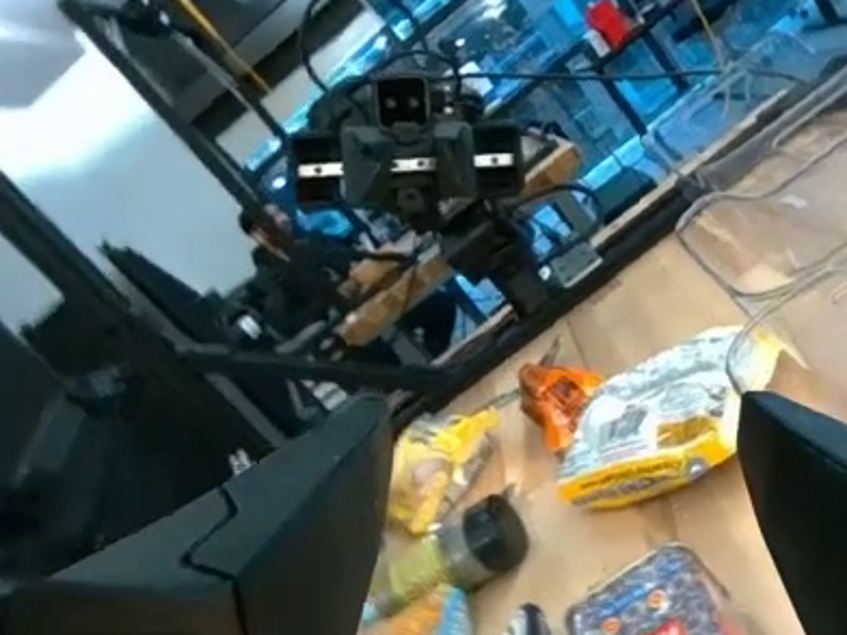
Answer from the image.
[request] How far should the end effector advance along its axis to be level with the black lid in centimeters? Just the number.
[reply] 27.0
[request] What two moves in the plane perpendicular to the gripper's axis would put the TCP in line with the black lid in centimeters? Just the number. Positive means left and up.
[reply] +2.6, -22.3
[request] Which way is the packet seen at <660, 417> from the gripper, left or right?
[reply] right
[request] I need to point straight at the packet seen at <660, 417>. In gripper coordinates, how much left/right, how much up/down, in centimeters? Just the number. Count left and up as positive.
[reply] -7.0, -13.8
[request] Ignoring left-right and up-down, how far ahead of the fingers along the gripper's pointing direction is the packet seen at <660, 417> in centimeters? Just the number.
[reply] 25.3
